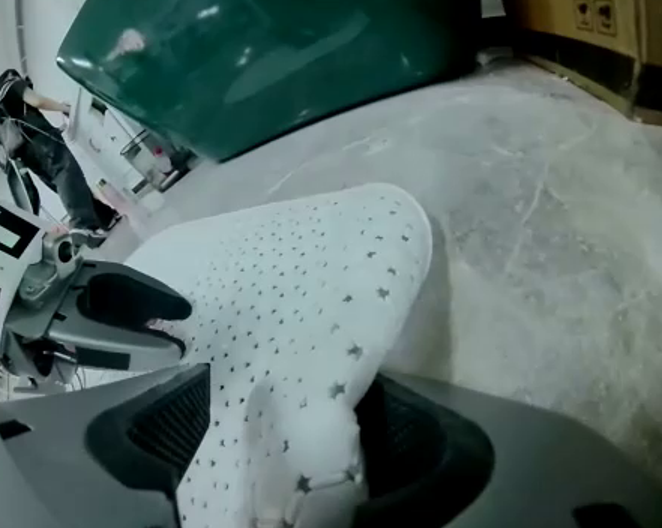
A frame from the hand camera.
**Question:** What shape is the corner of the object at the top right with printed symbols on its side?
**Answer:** It has a straight-edged, boxy corner.

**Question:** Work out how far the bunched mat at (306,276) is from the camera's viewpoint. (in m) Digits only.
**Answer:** 0.12

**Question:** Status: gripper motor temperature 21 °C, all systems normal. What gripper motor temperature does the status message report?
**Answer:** The reported gripper motor temperature is 21 °C.

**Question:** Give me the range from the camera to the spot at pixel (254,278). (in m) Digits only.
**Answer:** 0.13

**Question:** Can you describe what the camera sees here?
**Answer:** A gripper is holding a white piece of material covered in small dark stars above a pale, scuffed floor. A shiny dark green object and a cardboard box are at the top, and a person in dark clothes stands in the background on the left. Part of another grey and black gripper is also visible on the left.

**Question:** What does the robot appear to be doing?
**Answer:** Handling a star-patterned piece of fabric

